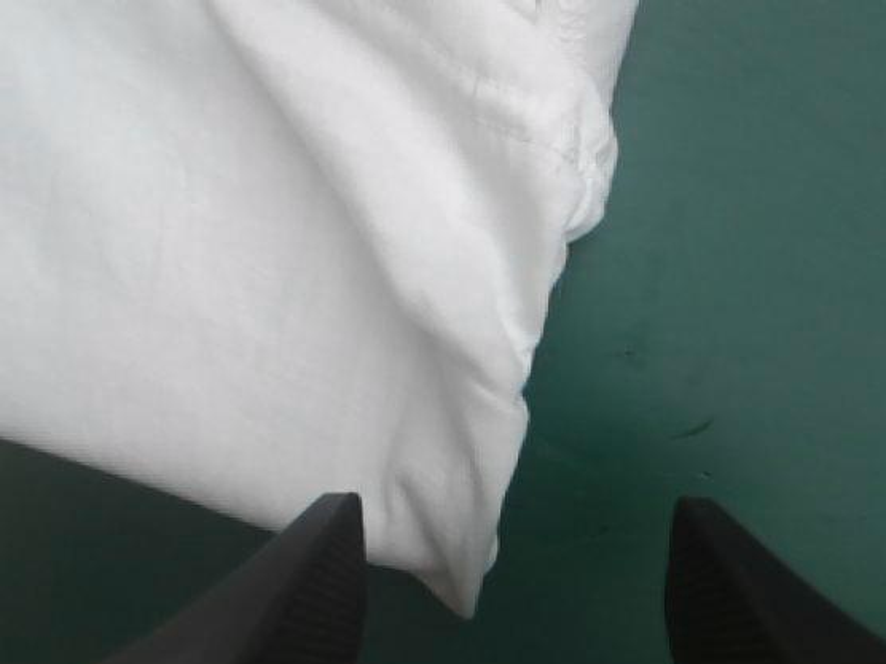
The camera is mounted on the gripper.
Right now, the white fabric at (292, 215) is 9.5 cm from the gripper tips.
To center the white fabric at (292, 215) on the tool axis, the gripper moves 4.9 cm to the left and 3.8 cm up.
